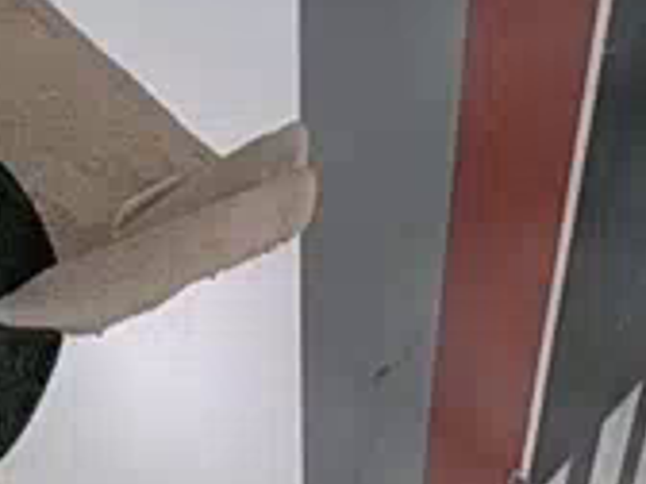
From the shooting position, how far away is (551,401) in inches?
144.78

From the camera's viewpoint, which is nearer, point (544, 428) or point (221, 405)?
point (221, 405)

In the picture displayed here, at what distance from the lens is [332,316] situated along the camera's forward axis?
2.202 m

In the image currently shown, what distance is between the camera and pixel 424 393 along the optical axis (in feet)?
9.067

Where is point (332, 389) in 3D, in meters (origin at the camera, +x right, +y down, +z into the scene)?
(0.027, 0.415, 2.306)

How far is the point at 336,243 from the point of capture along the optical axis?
213.1 cm

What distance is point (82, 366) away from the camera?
19.52 inches

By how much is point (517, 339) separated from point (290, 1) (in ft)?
9.286

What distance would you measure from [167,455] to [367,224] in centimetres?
165.7

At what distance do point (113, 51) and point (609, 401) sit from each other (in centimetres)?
436.7

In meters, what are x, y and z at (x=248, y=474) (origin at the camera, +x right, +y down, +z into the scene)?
(-0.060, 0.187, 0.657)

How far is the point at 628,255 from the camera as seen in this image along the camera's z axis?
12.880 feet

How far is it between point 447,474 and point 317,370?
1137mm

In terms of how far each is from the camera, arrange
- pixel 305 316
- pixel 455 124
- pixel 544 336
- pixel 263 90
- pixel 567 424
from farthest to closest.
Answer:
pixel 567 424, pixel 544 336, pixel 455 124, pixel 305 316, pixel 263 90

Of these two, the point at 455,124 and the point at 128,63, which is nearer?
the point at 128,63

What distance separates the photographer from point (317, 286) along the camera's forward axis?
2111mm

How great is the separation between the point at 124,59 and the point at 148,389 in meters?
0.213

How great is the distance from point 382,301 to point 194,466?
1.791 meters

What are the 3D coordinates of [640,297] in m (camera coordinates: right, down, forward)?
(1.631, 0.289, 4.241)

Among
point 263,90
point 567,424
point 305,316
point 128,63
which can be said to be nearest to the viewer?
point 128,63

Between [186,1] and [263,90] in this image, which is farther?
[263,90]

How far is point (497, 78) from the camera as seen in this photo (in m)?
2.533

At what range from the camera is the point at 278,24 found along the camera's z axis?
54.3cm
